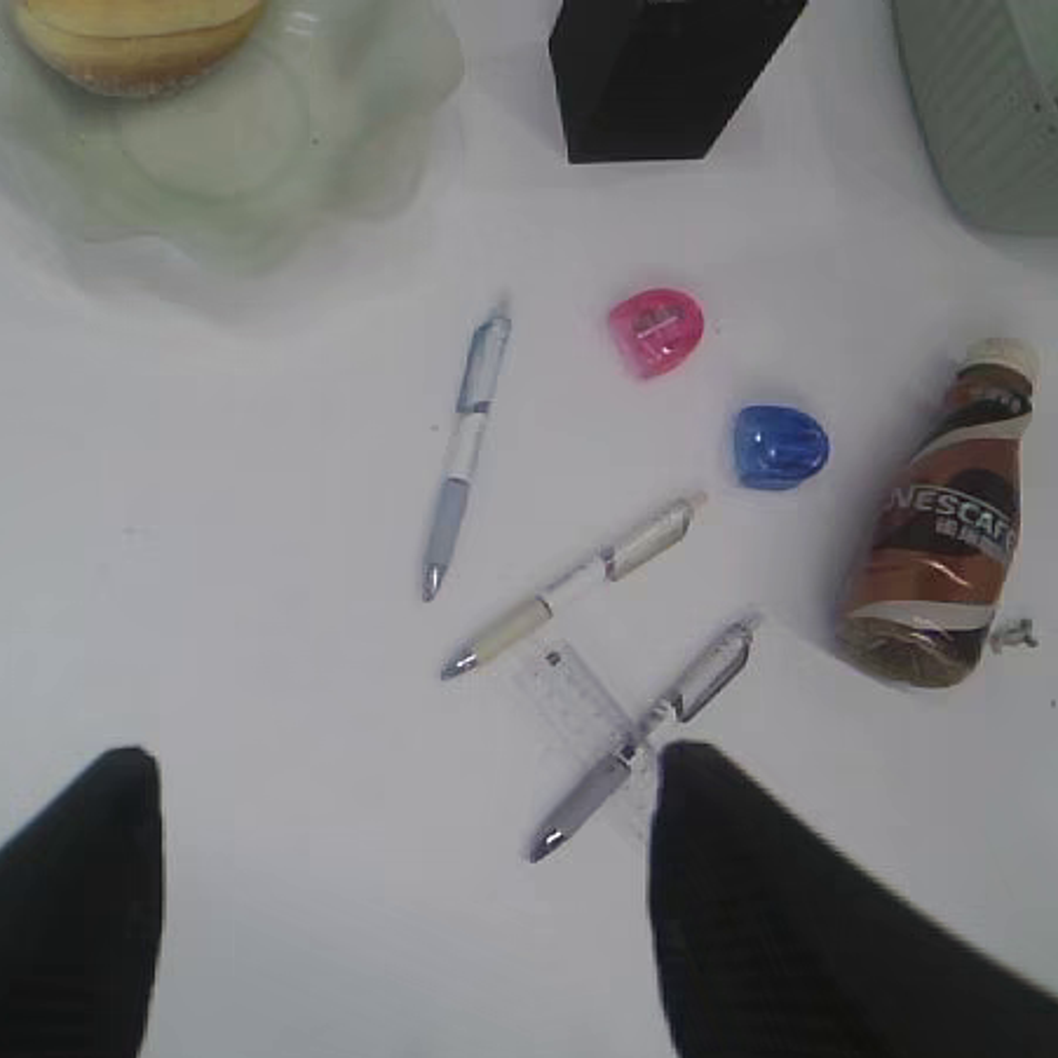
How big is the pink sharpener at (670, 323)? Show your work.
True size: about 3.9 cm
Opposite edges: (623, 348), (700, 309)
Size in the image = sqrt((700 - 623)^2 + (348 - 309)^2) = 86 px
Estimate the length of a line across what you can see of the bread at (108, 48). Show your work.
True size: about 9.1 cm
Opposite edges: (31, 48), (235, 48)
Size in the image = 235 - 31 = 204 px
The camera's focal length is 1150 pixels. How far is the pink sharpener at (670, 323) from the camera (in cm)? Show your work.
Distance = focal length * true size / size in the image = 1150 * 3.9 / 86 = 52.2 cm
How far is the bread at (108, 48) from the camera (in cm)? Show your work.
Distance = focal length * true size / size in the image = 1150 * 9.1 / 204 = 51.3 cm
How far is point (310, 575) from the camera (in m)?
0.492
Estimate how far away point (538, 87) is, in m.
0.575
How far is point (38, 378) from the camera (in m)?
0.501
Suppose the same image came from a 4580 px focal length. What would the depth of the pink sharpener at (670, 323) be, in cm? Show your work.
Distance = focal length * true size / size in the image = 4580 * 3.9 / 86 = 207.7 cm
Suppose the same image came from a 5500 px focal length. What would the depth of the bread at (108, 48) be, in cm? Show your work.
Distance = focal length * true size / size in the image = 5500 * 9.1 / 204 = 245.3 cm
